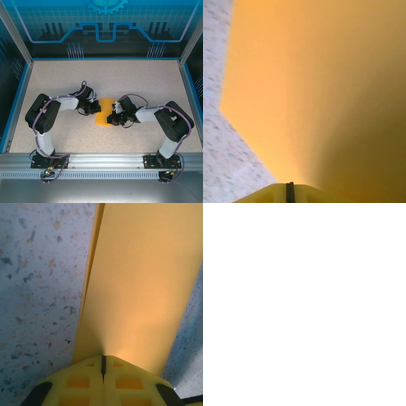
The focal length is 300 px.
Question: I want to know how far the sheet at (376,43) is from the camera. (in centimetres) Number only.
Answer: 7.4

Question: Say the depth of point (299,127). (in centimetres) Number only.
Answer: 10.8

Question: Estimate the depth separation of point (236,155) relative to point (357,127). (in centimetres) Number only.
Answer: 7.1

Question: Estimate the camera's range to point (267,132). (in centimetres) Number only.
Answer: 12.7

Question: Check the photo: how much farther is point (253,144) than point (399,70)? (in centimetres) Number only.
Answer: 6.7

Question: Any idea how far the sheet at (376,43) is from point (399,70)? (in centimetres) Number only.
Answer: 0.9

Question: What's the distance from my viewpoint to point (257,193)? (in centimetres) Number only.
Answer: 8.2

